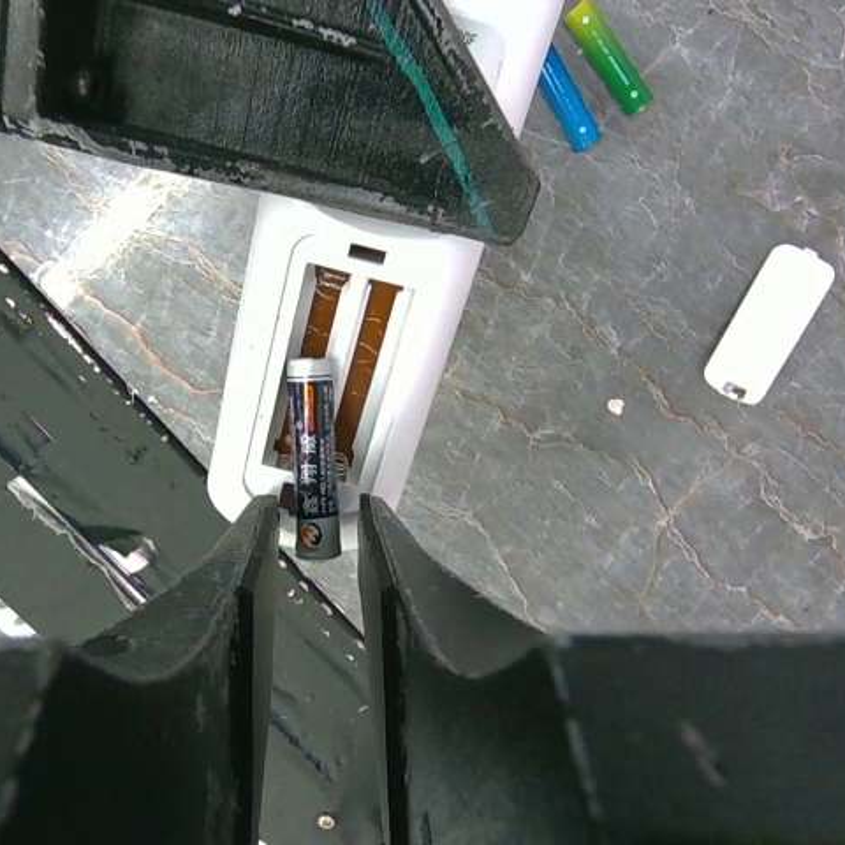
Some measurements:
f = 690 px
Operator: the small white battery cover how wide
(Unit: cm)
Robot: 2.8
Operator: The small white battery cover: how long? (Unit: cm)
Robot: 6.3
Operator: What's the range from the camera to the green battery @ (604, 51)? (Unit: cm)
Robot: 24.1
